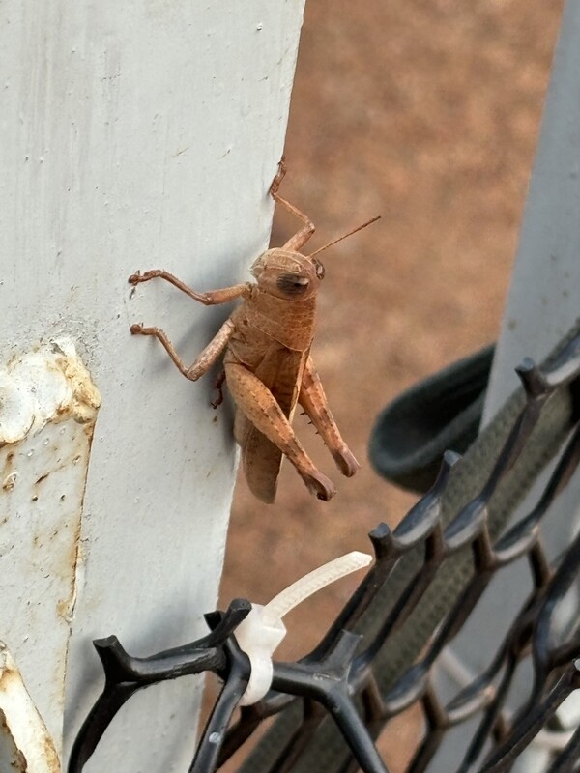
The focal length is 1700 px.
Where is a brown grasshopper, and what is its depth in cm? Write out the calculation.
Position in the image: (271, 359)
Edges: (274, 499), (282, 159)
Size in pixels = sqrt((282 - 274)^2 + (499 - 159)^2) = 340 px
True size: about 6.9 cm
Depth = focal length * true size / size in pixels = 1700 * 6.9 / 340 = 34.5 cm
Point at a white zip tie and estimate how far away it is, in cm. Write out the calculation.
Position in the image: (273, 626)
Edges: (240, 703), (354, 551)
Size in pixels = sqrt((354 - 240)^2 + (703 - 551)^2) = 190 px
True size: about 3.4 cm
Depth = focal length * true size / size in pixels = 1700 * 3.4 / 190 = 30.4 cm
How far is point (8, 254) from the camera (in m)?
0.244
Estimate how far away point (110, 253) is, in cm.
26.1
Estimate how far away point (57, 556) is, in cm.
27.0
